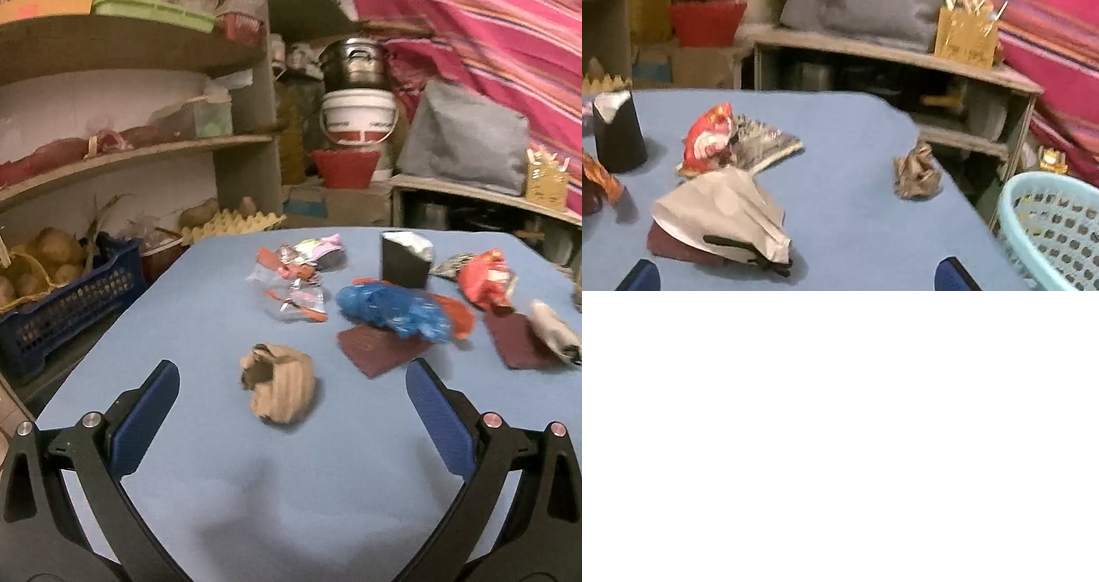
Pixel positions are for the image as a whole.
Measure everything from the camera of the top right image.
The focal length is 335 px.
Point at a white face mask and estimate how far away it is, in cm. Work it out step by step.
Position in the image: (730, 221)
Edge pixels: (667, 193), (784, 230)
Size in pixels = √((784 − 667)² + (230 − 193)²) = 123 px
Physical size ≈ 7.7 cm
Distance from the camera = focal length × physical size / size in pixels = 335 × 7.7 / 123 = 21.0 cm
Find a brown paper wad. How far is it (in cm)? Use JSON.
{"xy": [917, 170], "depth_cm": 28.2}
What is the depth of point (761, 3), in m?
0.983
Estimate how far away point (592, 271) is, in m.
0.194
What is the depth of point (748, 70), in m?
0.887
